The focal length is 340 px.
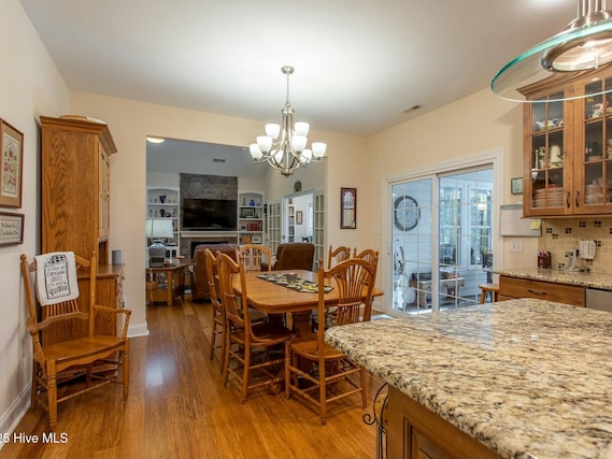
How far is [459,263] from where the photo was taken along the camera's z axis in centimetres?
382

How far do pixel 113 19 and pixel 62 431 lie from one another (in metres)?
2.66

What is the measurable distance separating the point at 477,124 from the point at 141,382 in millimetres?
3916

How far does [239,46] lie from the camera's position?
2648 mm

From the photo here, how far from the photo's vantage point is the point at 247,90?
3490 mm

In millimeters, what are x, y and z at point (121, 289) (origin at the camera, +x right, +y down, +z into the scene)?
(-1749, 570, 3255)

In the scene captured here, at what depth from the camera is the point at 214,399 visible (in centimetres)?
243

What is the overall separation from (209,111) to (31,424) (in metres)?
3.34

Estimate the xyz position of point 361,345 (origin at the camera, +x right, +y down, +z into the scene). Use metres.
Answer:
(0.16, 0.32, 0.94)

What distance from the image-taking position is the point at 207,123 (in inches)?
165

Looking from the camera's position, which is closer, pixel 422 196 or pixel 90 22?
pixel 90 22

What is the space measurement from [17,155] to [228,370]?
2.03m

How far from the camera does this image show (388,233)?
4.81 meters

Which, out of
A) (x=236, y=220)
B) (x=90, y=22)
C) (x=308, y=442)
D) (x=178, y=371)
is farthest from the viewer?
(x=236, y=220)

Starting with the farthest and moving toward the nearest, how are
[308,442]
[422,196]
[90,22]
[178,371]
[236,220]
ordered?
[236,220] → [422,196] → [178,371] → [90,22] → [308,442]

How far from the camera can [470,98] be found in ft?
11.6

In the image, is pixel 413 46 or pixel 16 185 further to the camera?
pixel 413 46

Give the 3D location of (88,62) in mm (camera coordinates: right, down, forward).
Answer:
(-1880, -1445, 2986)

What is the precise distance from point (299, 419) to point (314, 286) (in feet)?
3.23

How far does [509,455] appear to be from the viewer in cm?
50

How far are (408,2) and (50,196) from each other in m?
2.92

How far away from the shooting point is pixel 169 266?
221 inches

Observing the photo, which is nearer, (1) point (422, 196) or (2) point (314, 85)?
(2) point (314, 85)
